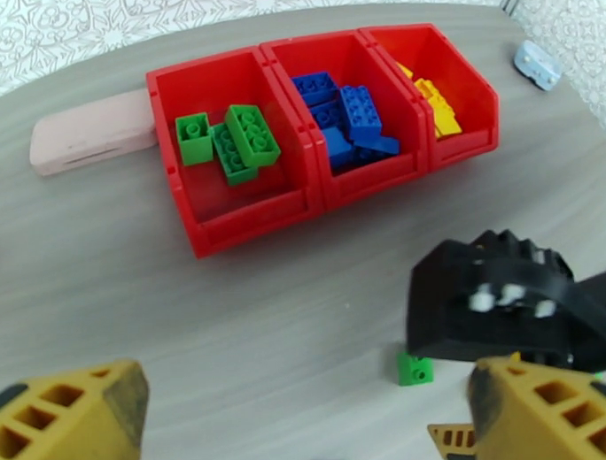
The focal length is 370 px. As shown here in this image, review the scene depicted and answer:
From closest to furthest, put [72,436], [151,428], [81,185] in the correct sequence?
[72,436]
[151,428]
[81,185]

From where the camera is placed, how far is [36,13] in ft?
1.08

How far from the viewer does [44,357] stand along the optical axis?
0.871ft

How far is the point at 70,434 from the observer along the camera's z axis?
0.05 m

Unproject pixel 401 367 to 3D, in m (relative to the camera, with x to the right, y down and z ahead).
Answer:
(0.087, 0.122, 0.301)

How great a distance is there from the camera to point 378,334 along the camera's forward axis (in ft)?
1.05

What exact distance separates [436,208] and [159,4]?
462 mm

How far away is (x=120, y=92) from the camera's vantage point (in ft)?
1.31

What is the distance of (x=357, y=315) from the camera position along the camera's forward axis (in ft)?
1.07

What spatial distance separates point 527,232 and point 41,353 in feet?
1.79

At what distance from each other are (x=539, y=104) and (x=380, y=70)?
351 millimetres

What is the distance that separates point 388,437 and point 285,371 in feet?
0.37

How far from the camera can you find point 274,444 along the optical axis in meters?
0.27

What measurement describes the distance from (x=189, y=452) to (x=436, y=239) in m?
0.31

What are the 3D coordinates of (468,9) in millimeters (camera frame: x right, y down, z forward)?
(345, -450, 600)

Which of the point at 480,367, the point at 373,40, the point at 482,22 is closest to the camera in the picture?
the point at 480,367

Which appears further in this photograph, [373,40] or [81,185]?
[373,40]

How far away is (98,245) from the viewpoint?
320mm

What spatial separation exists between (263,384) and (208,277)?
4.20 inches

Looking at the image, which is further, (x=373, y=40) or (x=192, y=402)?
(x=373, y=40)

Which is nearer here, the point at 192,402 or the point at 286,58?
the point at 192,402

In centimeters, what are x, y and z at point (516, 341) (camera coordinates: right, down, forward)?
(8.5, 4.5, 12.3)

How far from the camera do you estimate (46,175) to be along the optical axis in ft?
1.11
